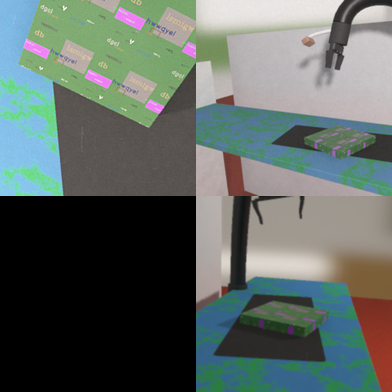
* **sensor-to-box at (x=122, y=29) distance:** 14.9 inches
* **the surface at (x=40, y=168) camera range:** 22.3 inches
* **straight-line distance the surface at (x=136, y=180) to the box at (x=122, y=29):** 11.1 inches
